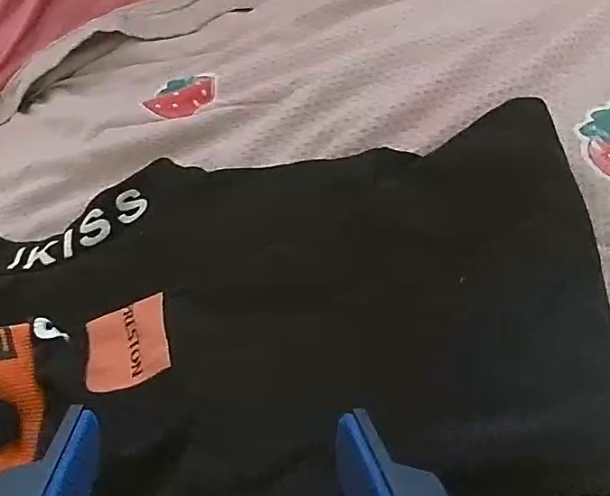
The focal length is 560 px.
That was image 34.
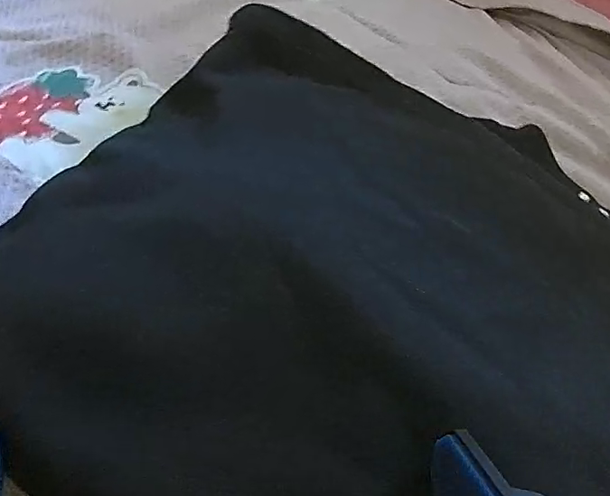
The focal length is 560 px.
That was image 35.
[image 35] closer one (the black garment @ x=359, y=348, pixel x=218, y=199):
the black garment @ x=359, y=348
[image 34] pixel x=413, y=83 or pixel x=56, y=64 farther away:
pixel x=56, y=64
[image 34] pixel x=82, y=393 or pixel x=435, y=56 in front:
pixel x=82, y=393
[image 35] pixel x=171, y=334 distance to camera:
4.8 in
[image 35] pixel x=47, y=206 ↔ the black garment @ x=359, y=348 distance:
3.9 in
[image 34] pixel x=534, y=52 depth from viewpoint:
11.0 in
